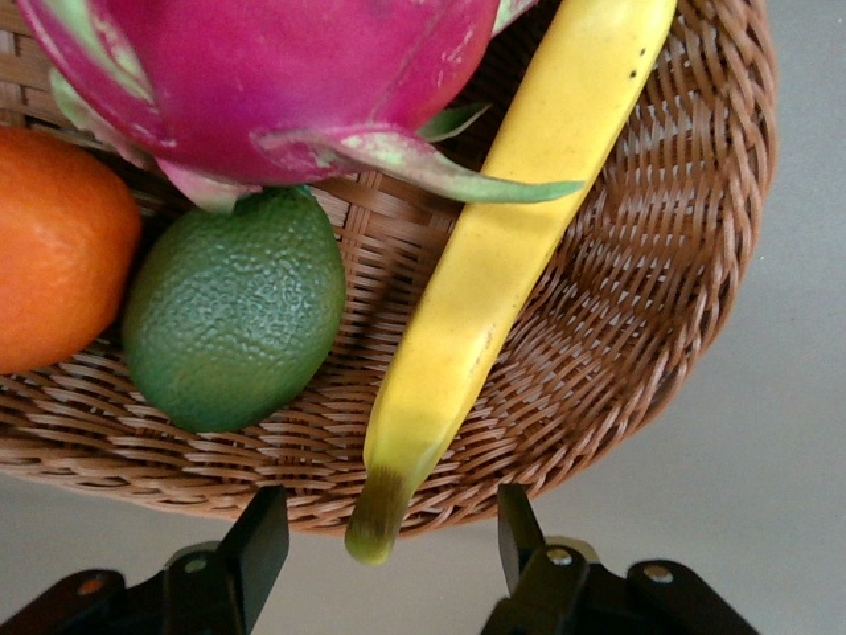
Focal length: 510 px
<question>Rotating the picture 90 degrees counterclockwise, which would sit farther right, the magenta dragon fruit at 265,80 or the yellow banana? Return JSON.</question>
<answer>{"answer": "the yellow banana"}</answer>
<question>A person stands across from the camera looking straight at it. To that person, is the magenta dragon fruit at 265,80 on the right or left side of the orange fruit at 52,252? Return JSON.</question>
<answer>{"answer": "left"}</answer>
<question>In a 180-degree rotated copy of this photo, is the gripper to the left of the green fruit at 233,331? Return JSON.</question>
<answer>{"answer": "yes"}</answer>
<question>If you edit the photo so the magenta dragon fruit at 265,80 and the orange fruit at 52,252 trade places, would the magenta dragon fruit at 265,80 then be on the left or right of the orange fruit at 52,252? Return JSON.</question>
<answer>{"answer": "left"}</answer>
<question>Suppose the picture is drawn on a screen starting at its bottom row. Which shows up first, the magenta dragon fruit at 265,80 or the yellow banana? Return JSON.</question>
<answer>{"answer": "the yellow banana"}</answer>
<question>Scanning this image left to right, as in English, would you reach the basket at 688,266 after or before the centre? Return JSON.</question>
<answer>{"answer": "after"}</answer>
